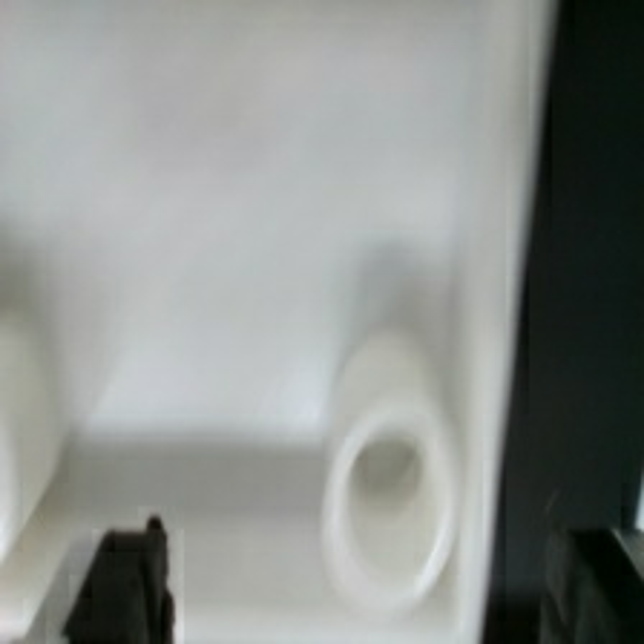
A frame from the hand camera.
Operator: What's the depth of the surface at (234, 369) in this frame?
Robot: 5.5 in, roughly.
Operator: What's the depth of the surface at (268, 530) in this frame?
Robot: 6.0 in, roughly.
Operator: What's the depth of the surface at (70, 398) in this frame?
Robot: 5.6 in, roughly.
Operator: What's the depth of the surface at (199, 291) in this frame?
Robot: 5.4 in, roughly.
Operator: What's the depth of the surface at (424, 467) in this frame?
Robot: 5.7 in, roughly.
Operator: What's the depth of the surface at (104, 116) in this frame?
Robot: 5.0 in, roughly.
